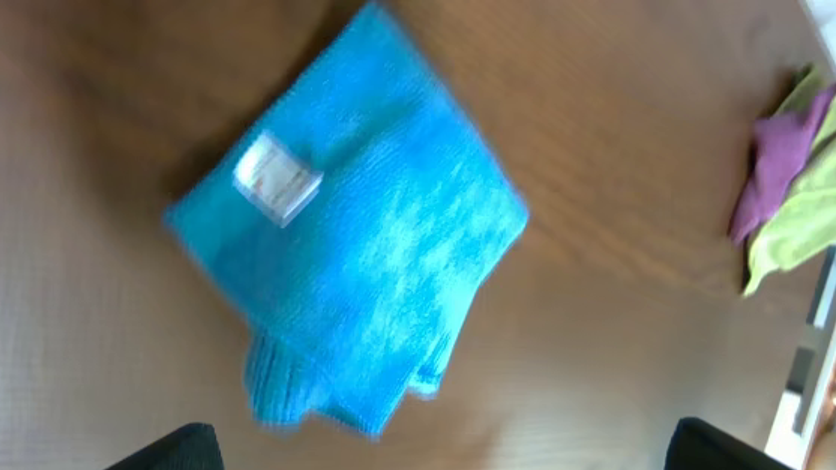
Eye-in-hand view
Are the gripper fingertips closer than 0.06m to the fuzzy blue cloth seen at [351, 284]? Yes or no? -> No
